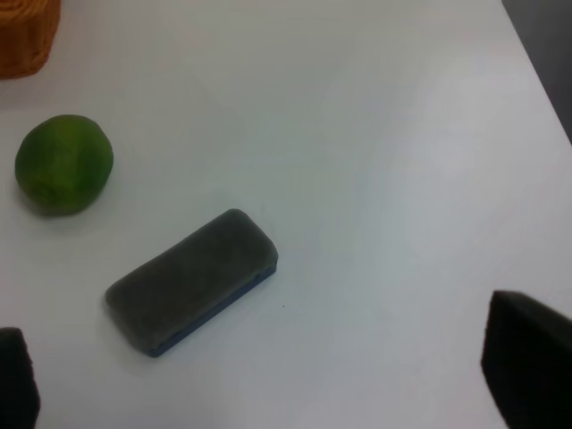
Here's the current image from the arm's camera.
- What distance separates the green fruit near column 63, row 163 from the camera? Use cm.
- 31.0 centimeters or so.
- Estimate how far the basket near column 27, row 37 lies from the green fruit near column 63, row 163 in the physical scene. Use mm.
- They're about 103 millimeters apart.
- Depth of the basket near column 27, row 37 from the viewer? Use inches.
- Looks like 13.9 inches.
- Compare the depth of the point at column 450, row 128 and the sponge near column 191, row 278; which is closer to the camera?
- The sponge near column 191, row 278, it seems.
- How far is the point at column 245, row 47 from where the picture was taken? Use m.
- Around 0.415 meters.
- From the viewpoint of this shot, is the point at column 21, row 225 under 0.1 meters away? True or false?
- false
